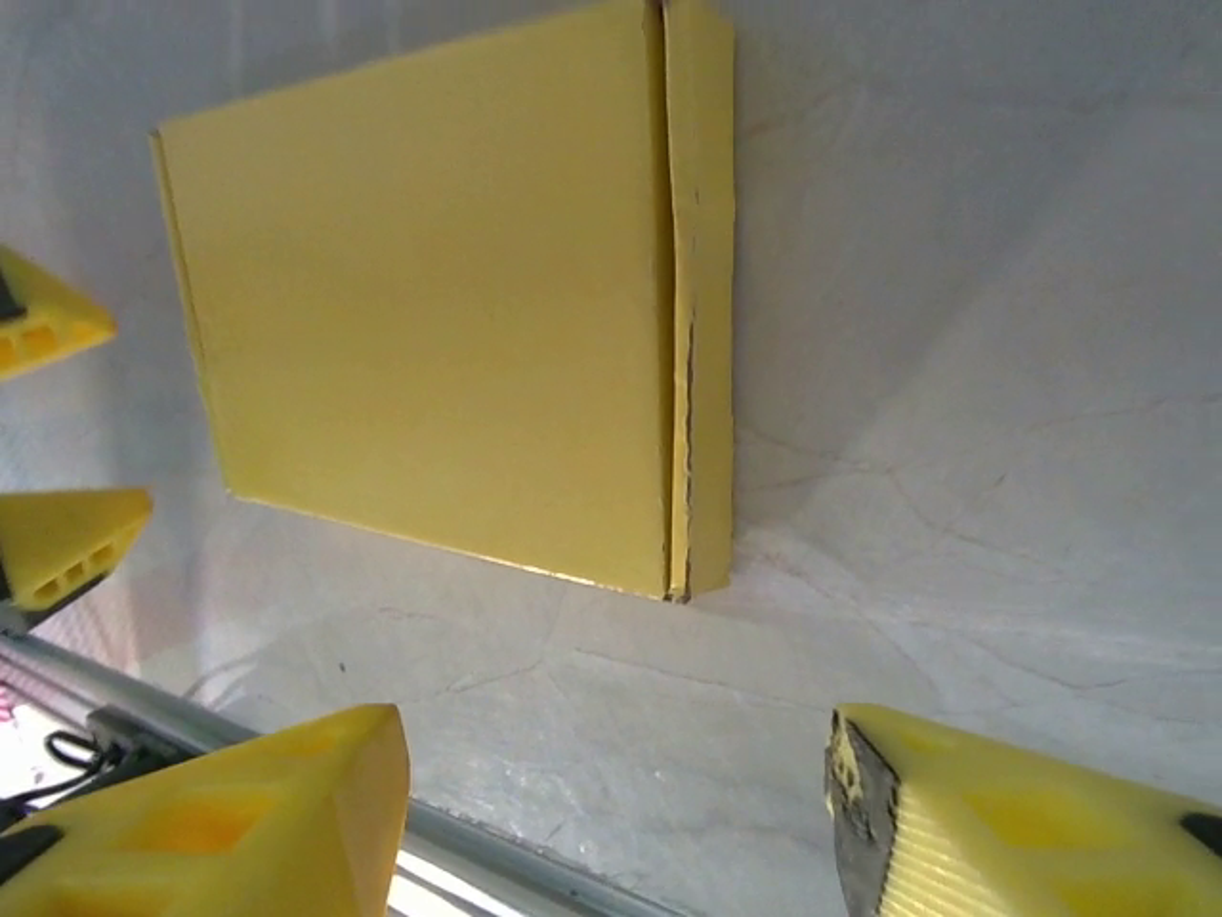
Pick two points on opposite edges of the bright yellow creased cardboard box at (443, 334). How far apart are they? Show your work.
Physical size ≈ 12.9 cm
Opposite edges: (443, 46), (443, 545)
Apparent size = 545 - 46 = 499 px
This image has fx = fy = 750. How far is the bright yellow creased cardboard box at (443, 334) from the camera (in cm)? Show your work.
Distance = focal length · physical size / apparent size = 750 · 12.9 / 499 = 19.4 cm
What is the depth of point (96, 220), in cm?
35.4
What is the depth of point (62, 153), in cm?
35.6
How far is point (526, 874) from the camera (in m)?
0.300
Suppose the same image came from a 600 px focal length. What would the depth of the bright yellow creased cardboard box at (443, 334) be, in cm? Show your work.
Distance = focal length · physical size / apparent size = 600 · 12.9 / 499 = 15.5 cm
